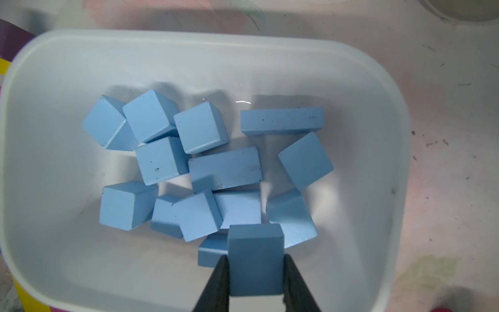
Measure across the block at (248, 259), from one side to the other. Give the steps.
Actual span ≈ 2.6 cm
Edge pixels: (228, 260), (283, 259)
Apparent span = √((283 - 228)² + (260 - 259)²) = 55 px
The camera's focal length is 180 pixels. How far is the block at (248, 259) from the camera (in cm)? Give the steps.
Depth = focal length × actual span / apparent span = 180 × 2.6 / 55 = 8.5 cm
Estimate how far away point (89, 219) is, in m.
0.160
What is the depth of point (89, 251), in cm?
14.7
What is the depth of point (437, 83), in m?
0.146
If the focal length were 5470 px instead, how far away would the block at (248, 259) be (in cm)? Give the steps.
Depth = focal length × actual span / apparent span = 5470 × 2.6 / 55 = 258.6 cm
